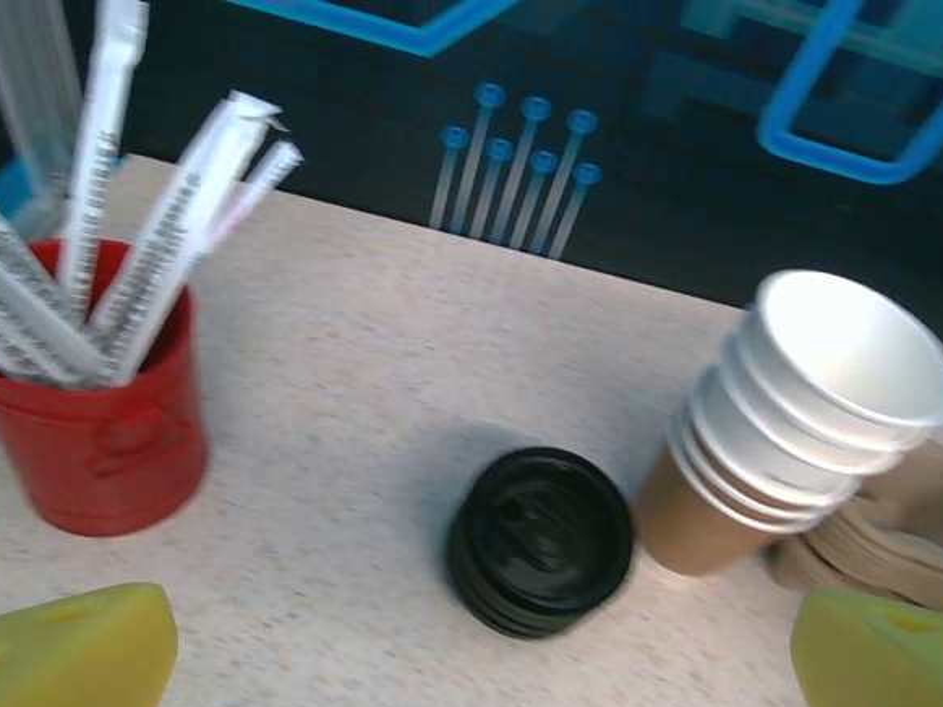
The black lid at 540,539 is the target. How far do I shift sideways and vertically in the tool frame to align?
right by 3.0 centimetres; down by 14.5 centimetres
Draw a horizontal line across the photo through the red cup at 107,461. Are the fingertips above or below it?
below
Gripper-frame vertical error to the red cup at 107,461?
down by 8.1 centimetres
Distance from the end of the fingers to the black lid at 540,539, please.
24.0 centimetres
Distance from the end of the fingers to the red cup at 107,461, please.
24.5 centimetres
